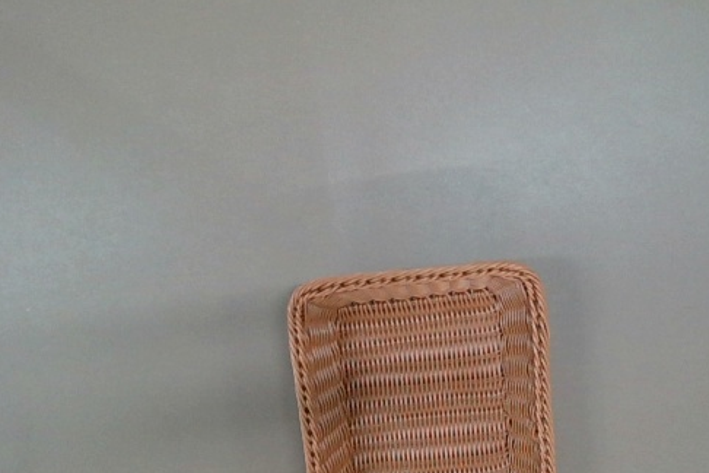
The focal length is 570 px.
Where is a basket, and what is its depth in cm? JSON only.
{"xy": [422, 377], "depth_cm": 59.6}
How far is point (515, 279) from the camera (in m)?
0.53
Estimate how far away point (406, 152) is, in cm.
57.1
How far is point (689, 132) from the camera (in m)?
0.57
